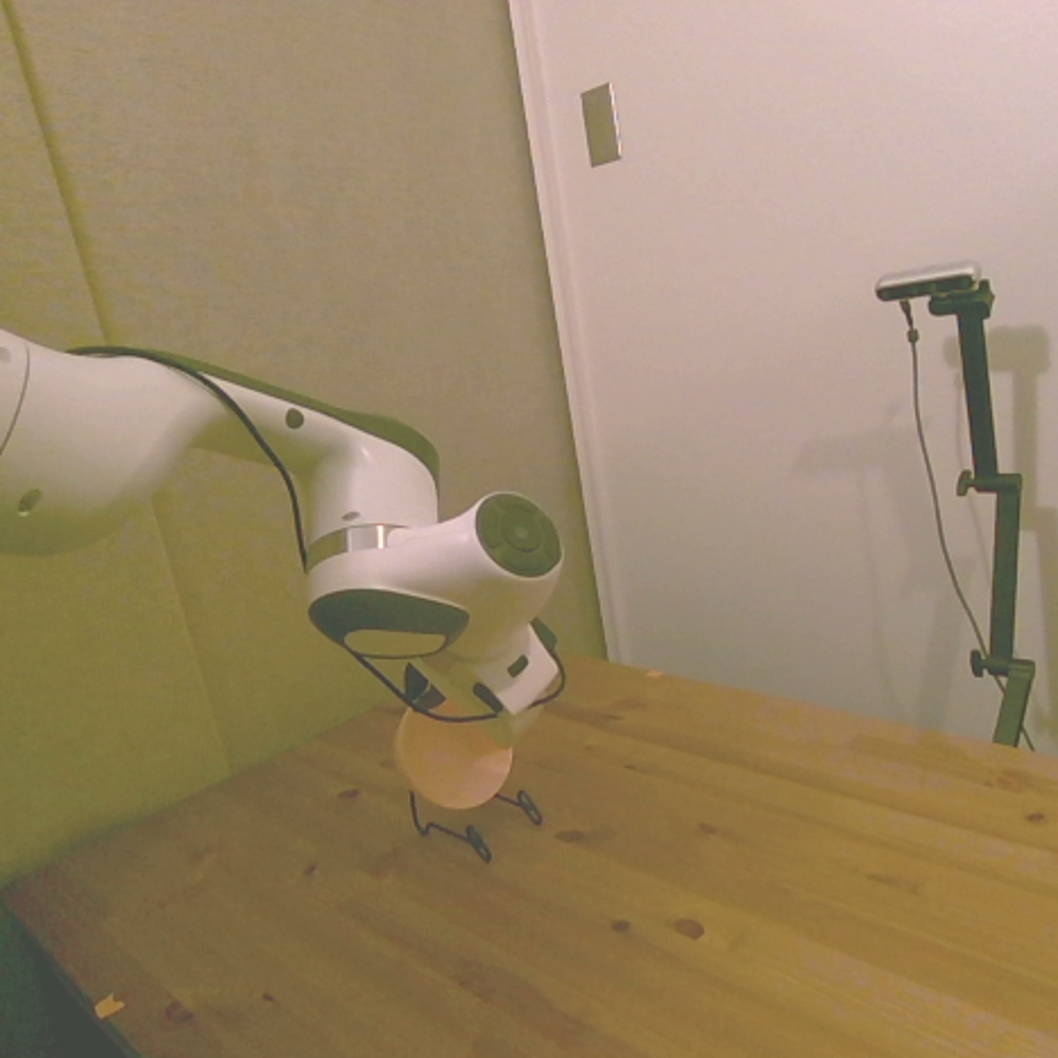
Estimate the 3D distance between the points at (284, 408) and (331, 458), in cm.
5.5
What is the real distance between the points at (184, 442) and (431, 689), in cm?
37.8
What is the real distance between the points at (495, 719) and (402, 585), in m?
0.216
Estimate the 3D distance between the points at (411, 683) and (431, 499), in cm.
25.8
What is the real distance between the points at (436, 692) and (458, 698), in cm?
4.6
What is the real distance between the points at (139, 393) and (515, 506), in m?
0.245
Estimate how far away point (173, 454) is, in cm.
50.4
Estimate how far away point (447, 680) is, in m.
0.789
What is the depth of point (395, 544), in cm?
61.3
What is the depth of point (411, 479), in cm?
65.3
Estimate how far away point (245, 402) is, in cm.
57.3
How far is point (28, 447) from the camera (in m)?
0.423
